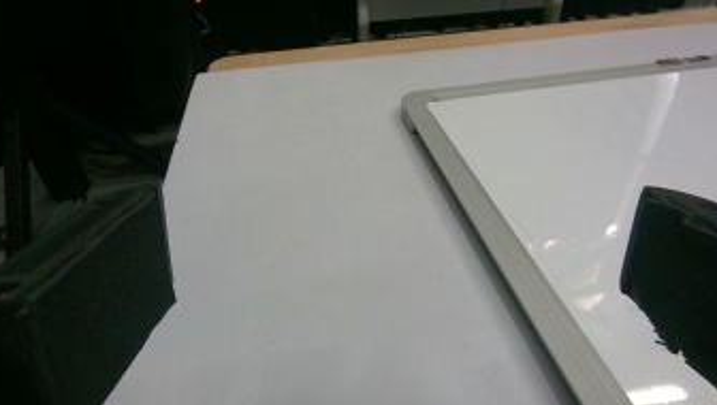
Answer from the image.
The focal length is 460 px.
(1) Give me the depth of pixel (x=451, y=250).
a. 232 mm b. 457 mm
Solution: a
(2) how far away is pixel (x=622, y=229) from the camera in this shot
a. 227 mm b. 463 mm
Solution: a
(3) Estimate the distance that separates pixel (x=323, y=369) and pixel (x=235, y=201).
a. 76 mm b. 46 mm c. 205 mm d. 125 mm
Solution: d
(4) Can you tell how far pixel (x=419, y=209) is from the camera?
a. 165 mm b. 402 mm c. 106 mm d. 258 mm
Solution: d
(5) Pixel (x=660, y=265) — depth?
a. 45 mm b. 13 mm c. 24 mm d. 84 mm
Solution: d
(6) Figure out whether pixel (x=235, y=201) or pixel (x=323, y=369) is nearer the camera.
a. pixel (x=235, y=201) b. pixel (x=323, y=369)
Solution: b
